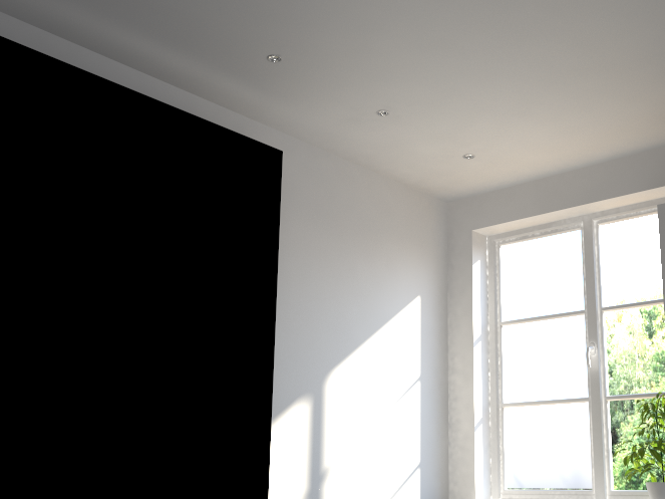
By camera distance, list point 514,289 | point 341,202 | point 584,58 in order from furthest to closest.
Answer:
point 514,289 > point 341,202 > point 584,58

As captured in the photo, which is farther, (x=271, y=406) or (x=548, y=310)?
(x=548, y=310)

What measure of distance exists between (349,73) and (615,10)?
1.10 meters

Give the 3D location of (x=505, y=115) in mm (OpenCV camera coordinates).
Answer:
(799, -616, 4137)

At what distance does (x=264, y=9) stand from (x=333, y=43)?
349 mm

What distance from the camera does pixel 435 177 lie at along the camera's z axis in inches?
193

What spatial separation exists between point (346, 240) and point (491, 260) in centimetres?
105

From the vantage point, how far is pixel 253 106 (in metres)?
4.12

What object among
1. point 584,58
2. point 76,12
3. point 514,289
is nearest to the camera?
point 76,12

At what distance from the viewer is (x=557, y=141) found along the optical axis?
14.4 feet

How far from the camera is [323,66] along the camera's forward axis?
3729mm

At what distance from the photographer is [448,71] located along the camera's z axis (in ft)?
12.3

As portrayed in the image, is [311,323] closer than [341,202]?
Yes

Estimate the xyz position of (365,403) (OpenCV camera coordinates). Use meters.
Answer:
(0.17, 0.78, 4.48)

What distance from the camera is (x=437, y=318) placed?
16.5ft

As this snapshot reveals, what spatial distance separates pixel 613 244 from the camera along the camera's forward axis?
12.1 metres

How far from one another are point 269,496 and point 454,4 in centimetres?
221

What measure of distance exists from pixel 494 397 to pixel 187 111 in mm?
2337

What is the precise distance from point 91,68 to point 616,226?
32.4 ft

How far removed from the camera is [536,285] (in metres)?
4.98

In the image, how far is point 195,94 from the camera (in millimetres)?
4012

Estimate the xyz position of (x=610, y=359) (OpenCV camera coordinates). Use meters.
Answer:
(3.68, 1.46, 11.71)

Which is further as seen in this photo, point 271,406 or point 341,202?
point 341,202
